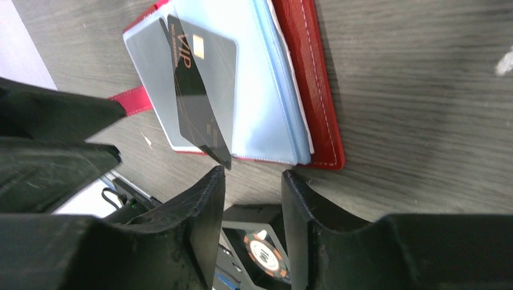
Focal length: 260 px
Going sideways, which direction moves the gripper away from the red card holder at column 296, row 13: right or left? Left.
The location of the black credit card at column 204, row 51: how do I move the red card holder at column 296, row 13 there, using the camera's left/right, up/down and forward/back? 43 mm left, 1 mm down, 37 mm forward.
